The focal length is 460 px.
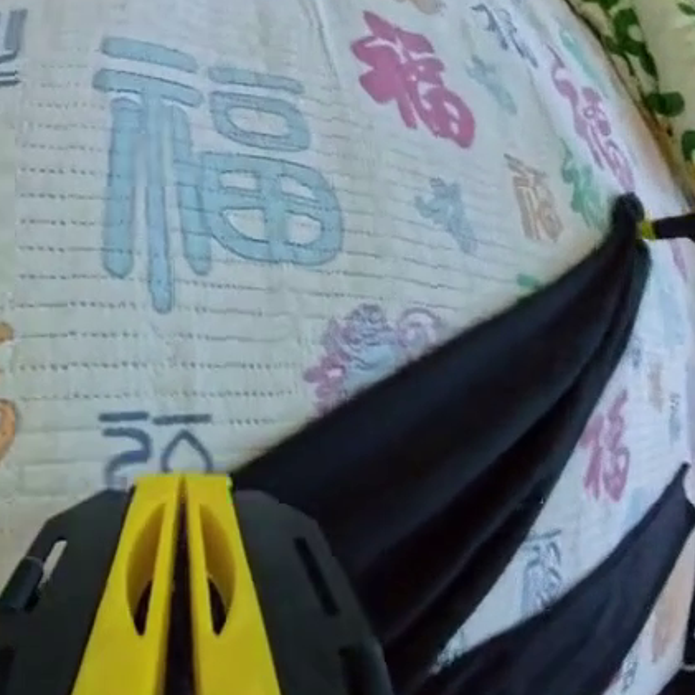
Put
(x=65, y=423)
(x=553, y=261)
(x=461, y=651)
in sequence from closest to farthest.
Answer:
(x=65, y=423) < (x=461, y=651) < (x=553, y=261)

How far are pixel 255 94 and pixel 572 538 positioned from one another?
0.345 metres

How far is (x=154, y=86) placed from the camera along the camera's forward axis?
0.190 metres

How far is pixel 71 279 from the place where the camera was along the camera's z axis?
0.495 feet

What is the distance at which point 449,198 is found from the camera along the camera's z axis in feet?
0.947

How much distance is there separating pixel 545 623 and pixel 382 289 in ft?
0.797

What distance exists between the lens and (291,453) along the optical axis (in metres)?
0.187

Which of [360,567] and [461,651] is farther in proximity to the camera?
[461,651]

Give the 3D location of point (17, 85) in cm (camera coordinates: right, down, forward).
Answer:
(-12.5, -12.4, 15.2)

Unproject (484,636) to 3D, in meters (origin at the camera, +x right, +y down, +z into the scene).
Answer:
(0.096, 0.165, 0.250)

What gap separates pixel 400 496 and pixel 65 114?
0.221 metres

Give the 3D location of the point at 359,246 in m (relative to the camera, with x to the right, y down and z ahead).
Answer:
(0.007, -0.050, 0.236)

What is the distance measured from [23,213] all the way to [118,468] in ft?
0.345

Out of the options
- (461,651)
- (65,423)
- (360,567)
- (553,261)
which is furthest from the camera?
(553,261)

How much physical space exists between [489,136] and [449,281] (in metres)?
0.147

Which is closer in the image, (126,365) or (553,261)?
(126,365)

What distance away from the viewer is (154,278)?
17.0 centimetres

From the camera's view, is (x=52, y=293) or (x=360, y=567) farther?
(x=360, y=567)

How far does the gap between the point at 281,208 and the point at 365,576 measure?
17.1 cm

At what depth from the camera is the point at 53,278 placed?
0.147 metres

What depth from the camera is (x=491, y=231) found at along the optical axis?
0.307 meters

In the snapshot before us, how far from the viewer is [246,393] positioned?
18.4 cm

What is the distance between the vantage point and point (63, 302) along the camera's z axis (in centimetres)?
14.7
